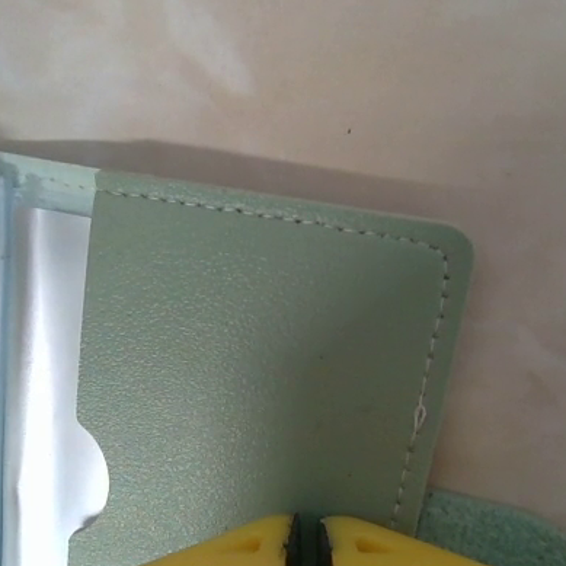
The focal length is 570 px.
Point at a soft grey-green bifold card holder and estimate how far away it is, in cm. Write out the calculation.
Position in the image: (269, 335)
Edge pixels: (78, 379), (440, 415)
Apparent span = sqrt((440 - 78)^2 + (415 - 379)^2) = 364 px
Actual span: about 5.9 cm
Distance = focal length * actual span / apparent span = 570 * 5.9 / 364 = 9.2 cm
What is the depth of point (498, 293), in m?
0.083
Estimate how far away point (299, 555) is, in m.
0.091
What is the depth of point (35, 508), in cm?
10.0
